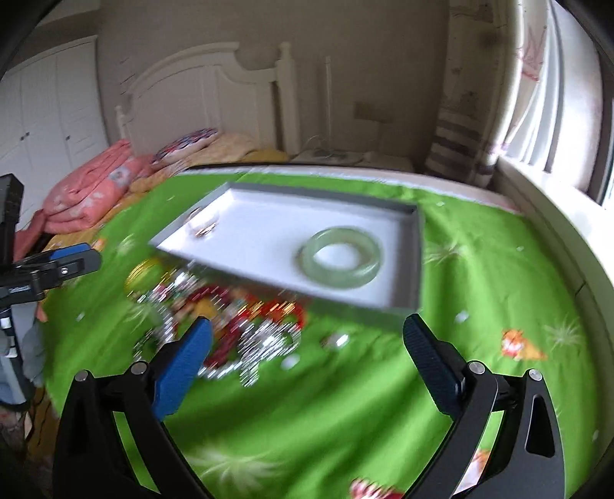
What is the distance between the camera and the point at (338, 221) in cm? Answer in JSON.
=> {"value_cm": 29.7}
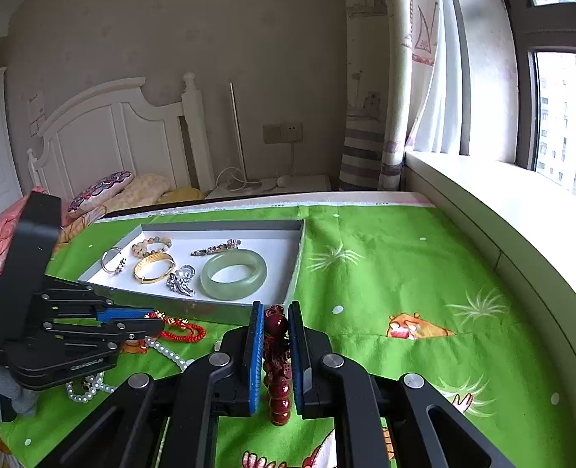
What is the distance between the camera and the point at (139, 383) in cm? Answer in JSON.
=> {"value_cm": 5.7}
